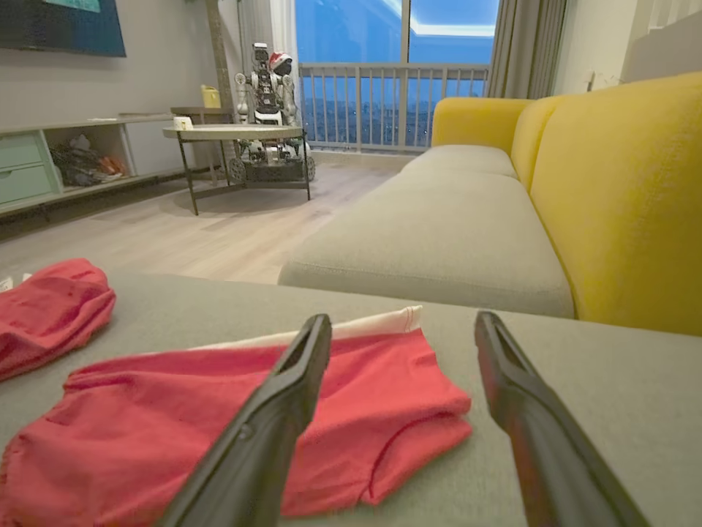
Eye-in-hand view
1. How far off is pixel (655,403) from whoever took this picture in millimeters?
276 millimetres.
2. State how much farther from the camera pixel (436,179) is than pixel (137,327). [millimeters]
814 millimetres.
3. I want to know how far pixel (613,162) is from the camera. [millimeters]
511 millimetres.
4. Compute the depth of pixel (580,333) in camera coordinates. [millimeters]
374 millimetres.
